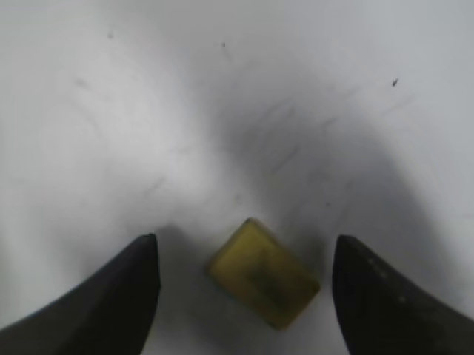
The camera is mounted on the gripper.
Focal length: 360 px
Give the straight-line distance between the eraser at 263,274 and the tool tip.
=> 0.6 centimetres.
